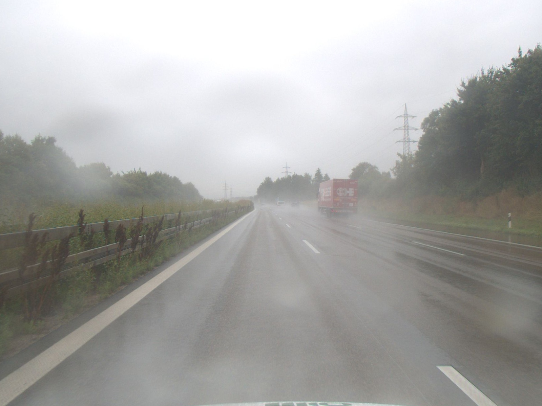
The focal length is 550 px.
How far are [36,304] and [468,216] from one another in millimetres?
43349

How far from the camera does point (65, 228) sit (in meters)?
10.5

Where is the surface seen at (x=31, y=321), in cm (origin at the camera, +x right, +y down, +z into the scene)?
(-294, 138, 678)

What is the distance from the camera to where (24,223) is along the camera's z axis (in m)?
8.51

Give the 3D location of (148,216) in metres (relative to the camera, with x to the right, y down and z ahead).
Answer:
(-3.68, 0.38, 16.56)

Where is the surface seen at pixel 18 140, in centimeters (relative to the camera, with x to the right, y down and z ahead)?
(-3419, -805, 7450)

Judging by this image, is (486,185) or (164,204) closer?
(164,204)

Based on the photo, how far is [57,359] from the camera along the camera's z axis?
17.9ft

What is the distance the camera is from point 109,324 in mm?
7003

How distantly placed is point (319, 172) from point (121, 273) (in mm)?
47411

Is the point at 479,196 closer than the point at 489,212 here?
No

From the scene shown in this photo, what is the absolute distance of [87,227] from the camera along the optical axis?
966 centimetres

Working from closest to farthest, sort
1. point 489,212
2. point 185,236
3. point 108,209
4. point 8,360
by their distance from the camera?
point 8,360, point 108,209, point 185,236, point 489,212

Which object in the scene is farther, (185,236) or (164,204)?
(164,204)

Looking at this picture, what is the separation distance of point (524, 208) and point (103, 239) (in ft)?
111

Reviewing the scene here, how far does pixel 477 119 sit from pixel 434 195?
9.43 metres

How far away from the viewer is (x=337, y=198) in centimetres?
5634

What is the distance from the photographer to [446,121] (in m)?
53.9

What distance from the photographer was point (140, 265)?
12.0 metres

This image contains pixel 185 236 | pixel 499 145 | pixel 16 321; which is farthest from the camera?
pixel 499 145

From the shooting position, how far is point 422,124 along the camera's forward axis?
2585 inches

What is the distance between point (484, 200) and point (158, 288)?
39.6 metres

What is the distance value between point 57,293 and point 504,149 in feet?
147
